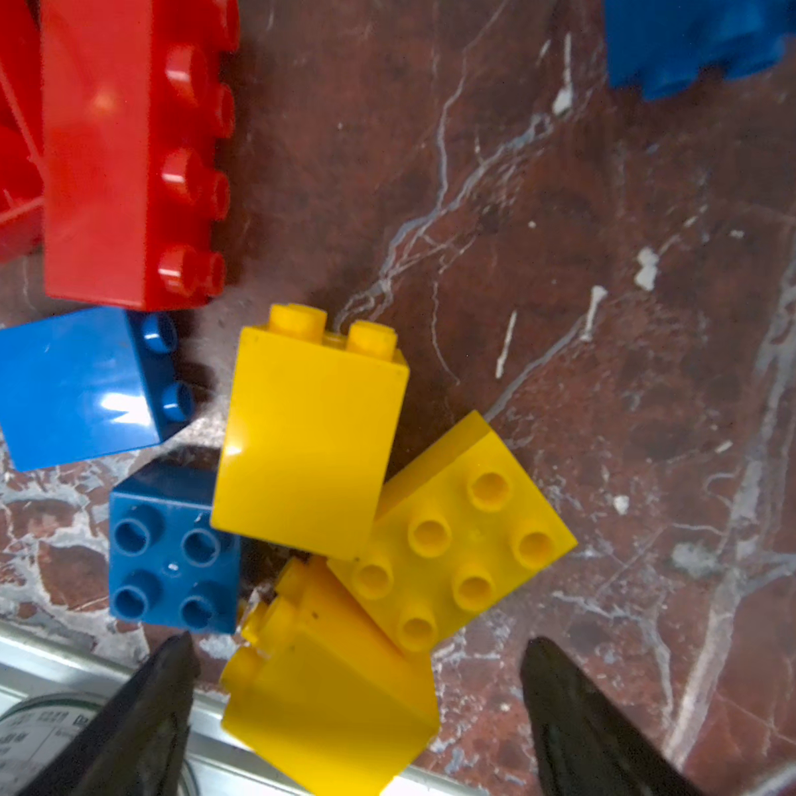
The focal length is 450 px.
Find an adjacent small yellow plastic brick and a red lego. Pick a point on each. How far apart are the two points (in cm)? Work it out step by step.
Adjacent small yellow plastic brick: at (318, 388), depth ~ 8.4 cm
Red lego: at (140, 109), depth ~ 7.6 cm
Difference across the image ~ 5.3 cm
Depth difference = 8.4 - 7.6 = 0.8 cm
Distance = sqrt(difference across the image**2 + depth difference**2) = sqrt(5.3**2 + 0.8**2) = 5.4 cm
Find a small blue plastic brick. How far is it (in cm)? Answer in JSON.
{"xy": [87, 396], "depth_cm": 10.4}
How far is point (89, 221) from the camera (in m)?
0.081
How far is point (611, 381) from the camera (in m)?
0.111
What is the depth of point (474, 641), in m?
0.128
